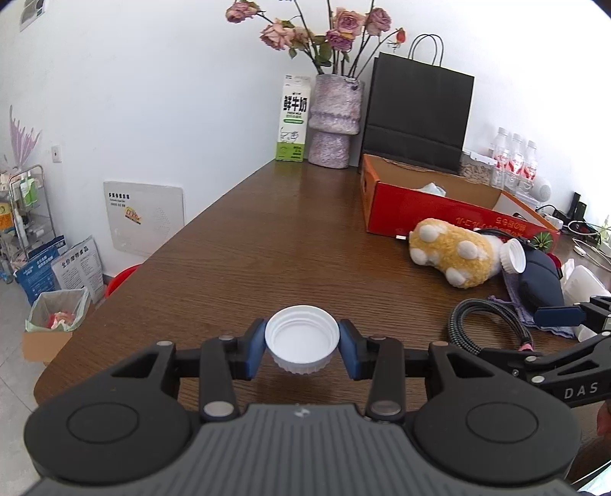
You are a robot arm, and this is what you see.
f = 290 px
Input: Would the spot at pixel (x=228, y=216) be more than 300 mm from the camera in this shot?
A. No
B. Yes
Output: B
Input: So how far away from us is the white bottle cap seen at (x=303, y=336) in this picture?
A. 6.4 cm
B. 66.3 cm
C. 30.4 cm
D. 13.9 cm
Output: D
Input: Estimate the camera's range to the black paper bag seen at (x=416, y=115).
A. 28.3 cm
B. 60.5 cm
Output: B
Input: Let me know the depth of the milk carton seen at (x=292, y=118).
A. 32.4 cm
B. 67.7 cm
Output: B
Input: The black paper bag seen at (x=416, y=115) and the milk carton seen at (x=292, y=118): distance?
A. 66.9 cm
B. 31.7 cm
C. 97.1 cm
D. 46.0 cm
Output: B
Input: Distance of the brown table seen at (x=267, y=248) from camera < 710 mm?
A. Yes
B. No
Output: A
